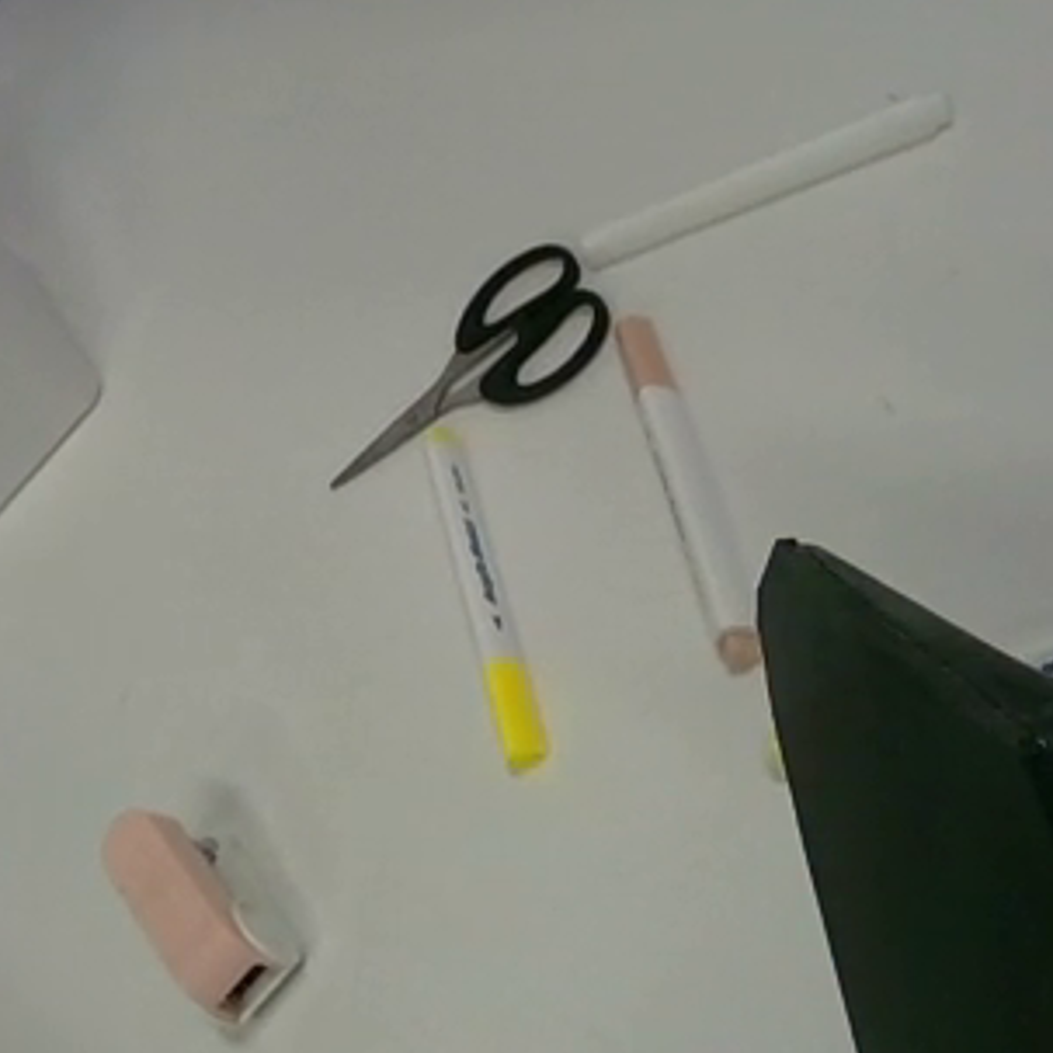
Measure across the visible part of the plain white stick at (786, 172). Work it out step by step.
Real size ≈ 12.1 cm
Endpoints: (581, 254), (949, 107)
Size in the image = √((949 - 581)² + (254 - 107)²) = 396 px
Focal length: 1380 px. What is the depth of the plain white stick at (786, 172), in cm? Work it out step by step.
Distance = focal length × real size / size in the image = 1380 × 12.1 / 396 = 42.2 cm
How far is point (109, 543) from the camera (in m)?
0.545
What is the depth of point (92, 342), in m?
0.620
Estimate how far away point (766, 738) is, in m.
0.347
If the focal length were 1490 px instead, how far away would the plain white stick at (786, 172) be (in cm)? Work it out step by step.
Distance = focal length × real size / size in the image = 1490 × 12.1 / 396 = 45.5 cm
